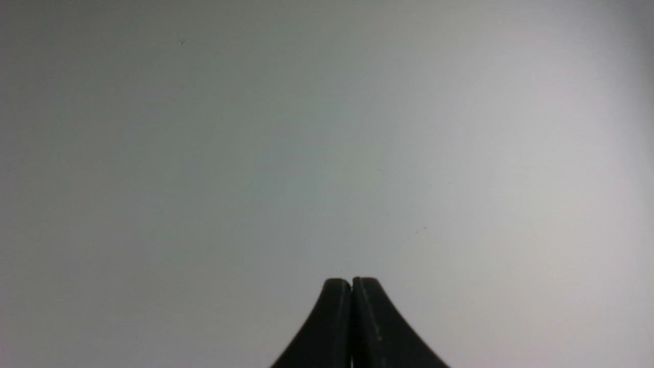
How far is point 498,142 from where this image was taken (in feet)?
1.489

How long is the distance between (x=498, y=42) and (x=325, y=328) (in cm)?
44.9

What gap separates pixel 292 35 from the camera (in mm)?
439

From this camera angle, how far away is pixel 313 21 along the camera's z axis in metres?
0.444

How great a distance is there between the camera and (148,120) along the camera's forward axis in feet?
1.353

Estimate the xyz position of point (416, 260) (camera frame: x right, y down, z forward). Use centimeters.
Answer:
(7.4, 6.3, 43.0)

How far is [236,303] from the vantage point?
40.4 centimetres

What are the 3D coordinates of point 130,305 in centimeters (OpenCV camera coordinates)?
(-17.4, 9.5, 39.2)

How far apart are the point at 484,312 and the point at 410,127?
0.613 ft

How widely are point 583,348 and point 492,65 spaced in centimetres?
28.7

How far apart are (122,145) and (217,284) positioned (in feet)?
0.483

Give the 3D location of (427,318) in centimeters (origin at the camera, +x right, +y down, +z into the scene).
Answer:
(8.3, 11.5, 42.5)

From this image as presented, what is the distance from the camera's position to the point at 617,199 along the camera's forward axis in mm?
463

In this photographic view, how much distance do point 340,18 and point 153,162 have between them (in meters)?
0.221

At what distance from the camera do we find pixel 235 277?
1.331 ft

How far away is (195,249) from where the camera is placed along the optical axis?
404 millimetres

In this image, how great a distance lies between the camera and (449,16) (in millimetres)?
464

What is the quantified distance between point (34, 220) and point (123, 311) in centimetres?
10.7
